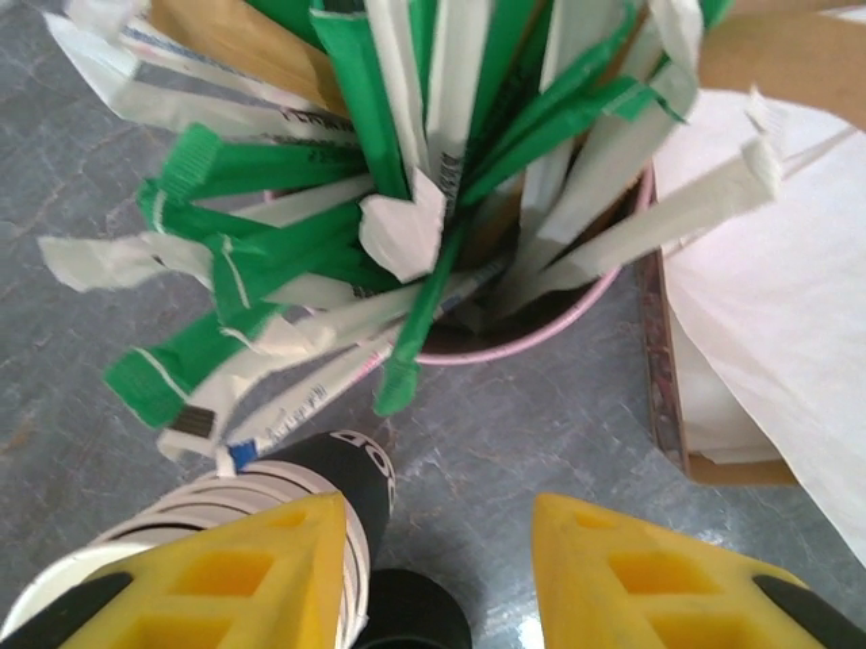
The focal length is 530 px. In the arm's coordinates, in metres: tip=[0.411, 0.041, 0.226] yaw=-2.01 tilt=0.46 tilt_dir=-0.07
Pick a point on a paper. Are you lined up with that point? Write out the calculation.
Paper: at (401, 230)
Going straight down, the gripper lands at: (504, 372)
Offset right in the image ≈ -0.006 m
Offset up in the image ≈ 0.050 m
Image right, in the arm's axes = (cos(yaw), sin(yaw)) = (cos(-2.01), sin(-2.01)) = (-0.425, -0.905)
Image up, in the arm's axes = (-sin(yaw), cos(yaw)) = (0.905, -0.425)
Move = offset right × image right + offset up × image up = -0.006 × (-0.425, -0.905) + 0.050 × (0.905, -0.425) = (0.048, -0.016) m
Goal = tip + move = (0.411, 0.041) + (0.048, -0.016) = (0.459, 0.025) m
Length of the move = √(0.048² + (-0.016)²) = 0.051 m
Lined up (within 0.02 m)? 0.051 ≥ 0.02, so no
